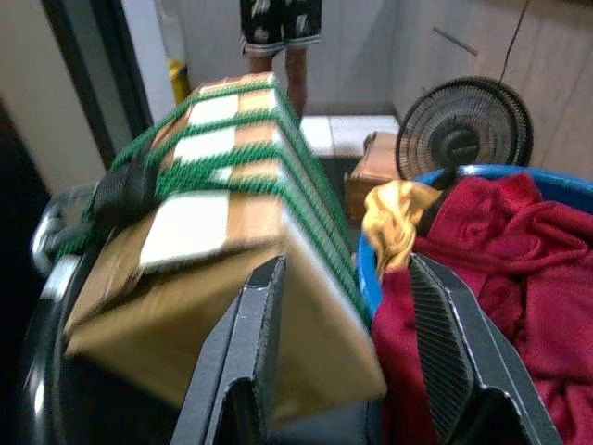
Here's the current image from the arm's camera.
Looking at this photo, would you say the blue basin near column 500, row 174 is nearer to the camera than the spot at column 97, row 129?

yes

Is the spot at column 309, row 210 or the spot at column 85, row 163 the nearer one?

the spot at column 309, row 210

Report the depth value at the spot at column 558, row 118.

approx. 77.7 centimetres

What depth would a depth sensor at the camera report for the spot at column 157, row 213?

approx. 18.9 centimetres

please estimate depth for the spot at column 435, row 359

approx. 8.5 centimetres

What's the length of the vector from the blue basin near column 500, row 174 to the spot at column 435, row 359?

approx. 37.0 centimetres

Quick one: depth of the spot at column 313, row 212?

approx. 24.5 centimetres

